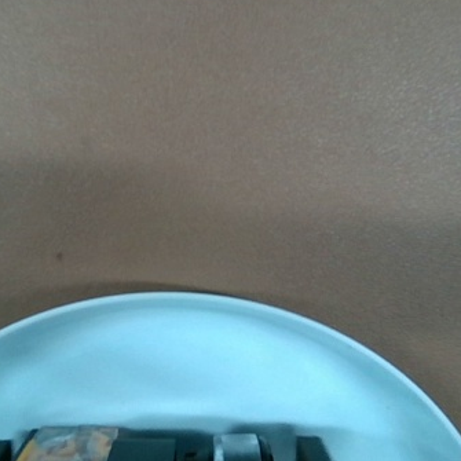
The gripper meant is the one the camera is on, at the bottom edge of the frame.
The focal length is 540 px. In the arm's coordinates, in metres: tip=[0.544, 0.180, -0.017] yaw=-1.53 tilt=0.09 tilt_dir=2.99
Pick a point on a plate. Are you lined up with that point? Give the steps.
Plate: at (147, 359)
Spot straight below the gripper: (156, 453)
Error right in the image: about -0.001 m
Error up in the image: about 0.036 m
Image right, in the arm's axes = (cos(yaw), sin(yaw)) = (cos(-1.53), sin(-1.53)) = (0.041, -0.999)
Image up, in the arm's axes = (-sin(yaw), cos(yaw)) = (0.999, 0.041)
Move = error right * image right + error up * image up = -0.001 * (0.041, -0.999) + 0.036 * (0.999, 0.041) = (0.036, 0.002) m
New position = tip + move = (0.544, 0.180) + (0.036, 0.002) = (0.580, 0.182) m
Distance to move = sqrt(0.036^2 + 0.002^2) = 0.036 m
Lined up (within 0.02 m)? 0.036 >= 0.02, so no
